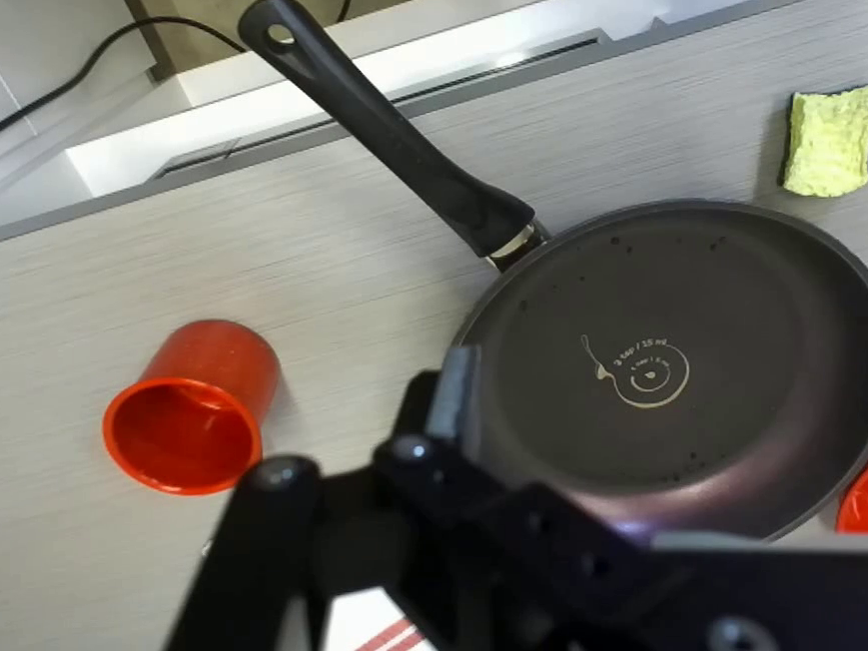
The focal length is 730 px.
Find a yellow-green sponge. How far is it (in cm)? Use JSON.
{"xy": [832, 119], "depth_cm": 44.7}
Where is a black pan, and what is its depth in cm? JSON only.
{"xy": [681, 328], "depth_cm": 52.3}
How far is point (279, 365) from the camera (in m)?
0.522
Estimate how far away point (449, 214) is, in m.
0.402
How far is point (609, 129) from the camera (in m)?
0.454
